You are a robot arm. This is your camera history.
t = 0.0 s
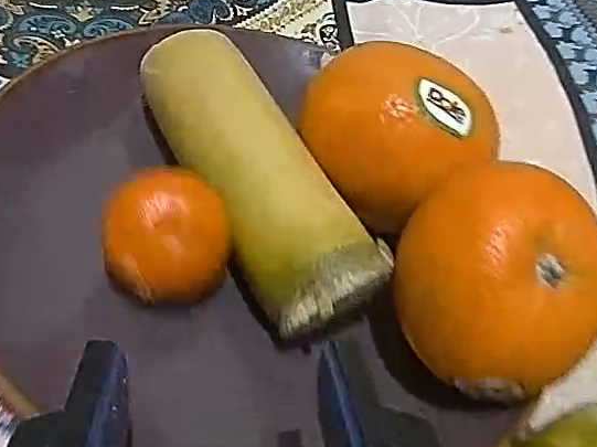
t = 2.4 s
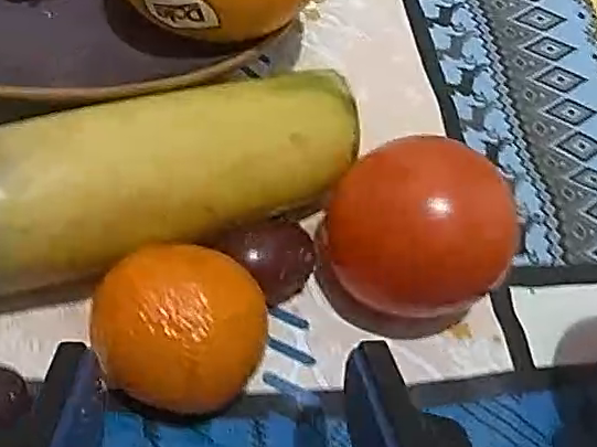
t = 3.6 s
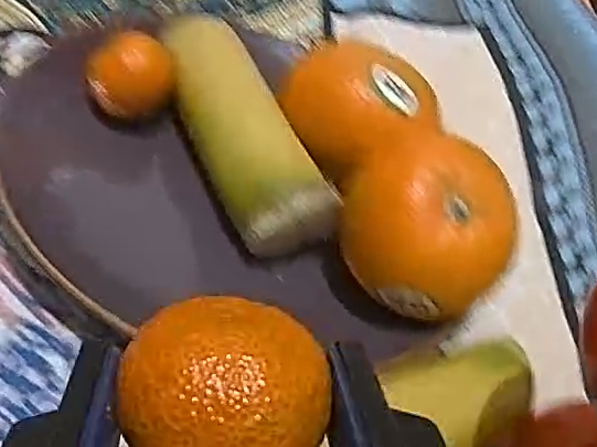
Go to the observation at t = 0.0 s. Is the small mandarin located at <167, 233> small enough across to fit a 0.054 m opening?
yes
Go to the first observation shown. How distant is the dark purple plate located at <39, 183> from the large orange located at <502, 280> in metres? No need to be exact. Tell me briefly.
It comes to 0.14 m.
